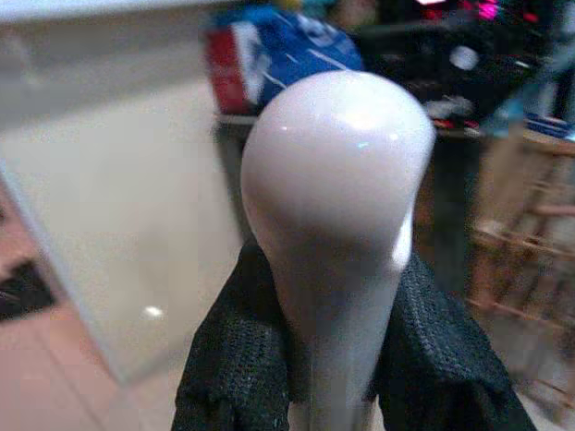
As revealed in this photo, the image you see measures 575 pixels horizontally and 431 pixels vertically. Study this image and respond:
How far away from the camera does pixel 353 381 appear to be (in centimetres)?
6.9

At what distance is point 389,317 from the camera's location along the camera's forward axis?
0.065 meters

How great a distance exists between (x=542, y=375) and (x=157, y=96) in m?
1.161

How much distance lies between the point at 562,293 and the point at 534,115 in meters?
0.667

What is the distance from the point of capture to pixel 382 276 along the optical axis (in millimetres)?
56

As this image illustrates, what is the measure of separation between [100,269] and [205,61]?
62.0 cm

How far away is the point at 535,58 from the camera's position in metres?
0.956

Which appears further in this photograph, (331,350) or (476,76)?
(476,76)

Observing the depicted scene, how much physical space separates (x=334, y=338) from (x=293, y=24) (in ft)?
3.191

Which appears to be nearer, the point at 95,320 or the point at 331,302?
the point at 331,302

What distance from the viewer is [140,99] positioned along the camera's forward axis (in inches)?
36.79

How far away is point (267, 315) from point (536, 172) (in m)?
1.094

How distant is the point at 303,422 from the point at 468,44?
1.037m

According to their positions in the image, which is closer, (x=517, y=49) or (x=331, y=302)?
(x=331, y=302)

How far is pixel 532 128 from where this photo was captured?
1.147 meters

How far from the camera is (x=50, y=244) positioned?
878 mm

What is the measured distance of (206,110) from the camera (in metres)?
1.064

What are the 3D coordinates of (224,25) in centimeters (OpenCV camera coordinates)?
(-17.3, -52.0, 102.0)

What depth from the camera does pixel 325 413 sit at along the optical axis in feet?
0.248

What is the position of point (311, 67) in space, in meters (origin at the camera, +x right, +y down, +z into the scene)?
(0.055, -0.341, 0.863)

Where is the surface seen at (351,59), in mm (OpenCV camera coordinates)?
(152, -369, 884)
